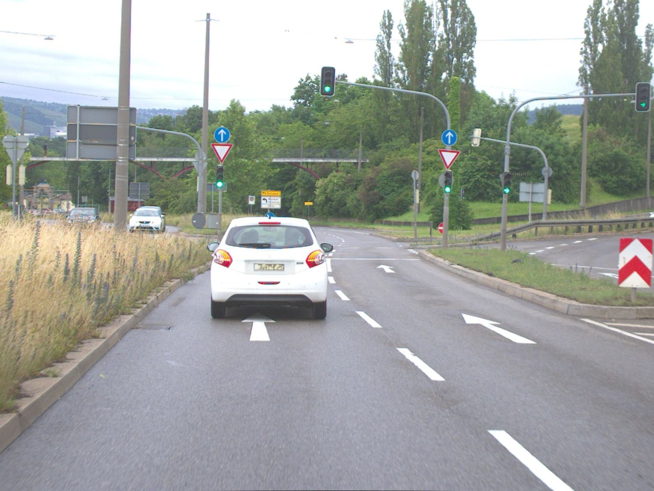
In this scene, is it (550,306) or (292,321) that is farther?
(550,306)

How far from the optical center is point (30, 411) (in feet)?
31.3

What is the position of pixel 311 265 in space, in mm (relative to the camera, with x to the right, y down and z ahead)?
(-208, 271, 19132)

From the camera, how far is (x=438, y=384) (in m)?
12.6

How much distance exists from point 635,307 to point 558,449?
12.4 metres

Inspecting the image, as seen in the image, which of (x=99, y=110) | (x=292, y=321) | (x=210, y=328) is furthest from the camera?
(x=99, y=110)

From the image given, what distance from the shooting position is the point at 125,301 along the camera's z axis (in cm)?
1876

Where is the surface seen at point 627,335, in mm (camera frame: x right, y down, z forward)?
(3868, 1144, 18027)

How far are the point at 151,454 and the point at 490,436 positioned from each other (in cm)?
245

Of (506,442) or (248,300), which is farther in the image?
(248,300)

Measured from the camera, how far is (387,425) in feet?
33.3

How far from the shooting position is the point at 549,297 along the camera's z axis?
24286mm

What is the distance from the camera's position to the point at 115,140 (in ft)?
134

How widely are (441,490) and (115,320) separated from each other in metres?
9.74

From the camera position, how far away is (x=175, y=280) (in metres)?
26.6

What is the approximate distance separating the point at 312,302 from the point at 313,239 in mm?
943

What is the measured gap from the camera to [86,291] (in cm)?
1643

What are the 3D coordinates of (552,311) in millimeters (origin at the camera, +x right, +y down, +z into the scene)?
(3543, 1028, 21989)

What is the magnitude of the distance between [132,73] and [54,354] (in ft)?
95.1

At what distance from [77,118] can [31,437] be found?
1262 inches

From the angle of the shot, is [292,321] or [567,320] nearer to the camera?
[292,321]

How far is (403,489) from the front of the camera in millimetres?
7836

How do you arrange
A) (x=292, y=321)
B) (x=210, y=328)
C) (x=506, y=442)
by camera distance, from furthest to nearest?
(x=292, y=321) > (x=210, y=328) > (x=506, y=442)
